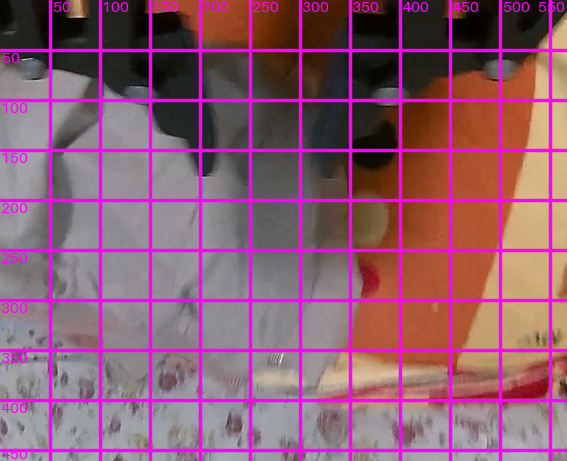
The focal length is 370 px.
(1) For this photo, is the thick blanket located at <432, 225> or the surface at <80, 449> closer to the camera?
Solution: thick blanket located at <432, 225>
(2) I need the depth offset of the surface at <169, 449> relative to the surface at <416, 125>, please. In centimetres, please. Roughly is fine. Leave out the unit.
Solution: 16
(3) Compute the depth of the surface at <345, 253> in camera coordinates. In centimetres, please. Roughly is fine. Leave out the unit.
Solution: 23
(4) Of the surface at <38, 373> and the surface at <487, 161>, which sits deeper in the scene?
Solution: surface at <38, 373>
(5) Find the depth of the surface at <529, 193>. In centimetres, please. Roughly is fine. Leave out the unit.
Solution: 19
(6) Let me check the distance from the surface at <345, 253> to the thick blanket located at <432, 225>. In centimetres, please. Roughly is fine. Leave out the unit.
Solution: 6
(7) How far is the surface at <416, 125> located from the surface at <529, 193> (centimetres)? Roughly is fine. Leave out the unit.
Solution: 8
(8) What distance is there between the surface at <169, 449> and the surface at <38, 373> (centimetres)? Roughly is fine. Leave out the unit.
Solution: 23
